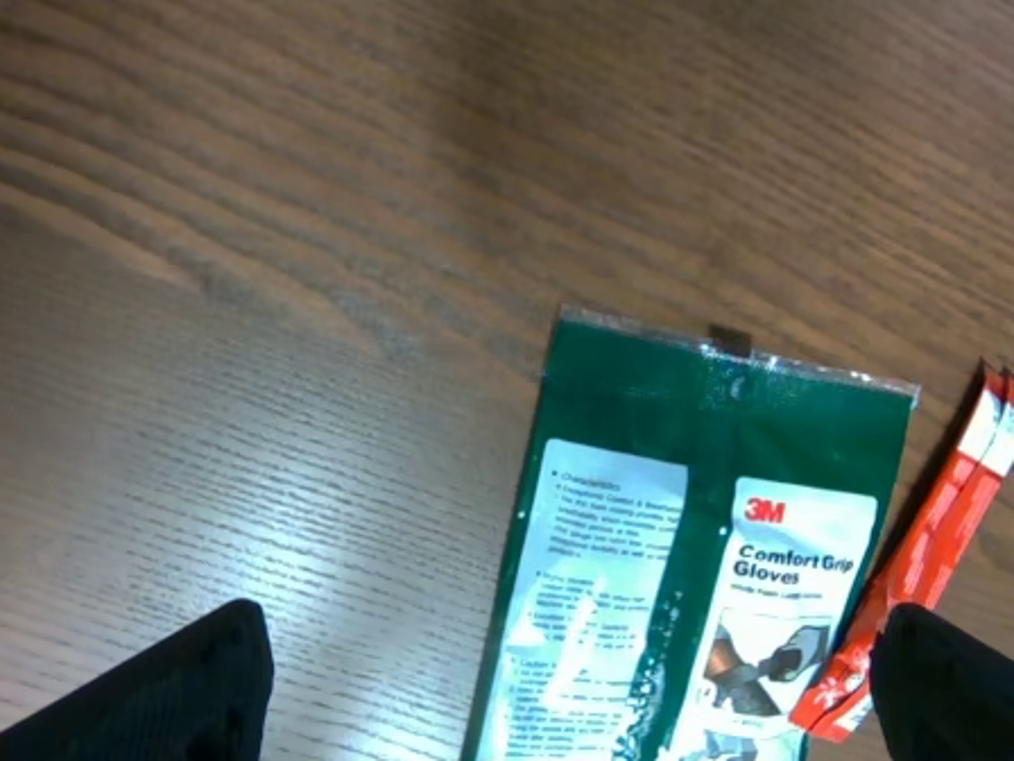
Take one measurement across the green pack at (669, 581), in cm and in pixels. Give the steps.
Actual size ≈ 12.9 cm
Endpoints: (505, 545), (841, 620)
Apparent size = √((841 - 505)² + (620 - 545)²) = 344 px
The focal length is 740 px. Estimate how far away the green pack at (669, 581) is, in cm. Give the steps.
Distance = focal length · actual size / apparent size = 740 · 12.9 / 344 = 27.8 cm
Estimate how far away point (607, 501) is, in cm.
25.1
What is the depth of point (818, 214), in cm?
25.8
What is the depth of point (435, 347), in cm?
24.6
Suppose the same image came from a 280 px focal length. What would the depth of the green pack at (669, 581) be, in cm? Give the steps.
Distance = focal length · actual size / apparent size = 280 · 12.9 / 344 = 10.5 cm
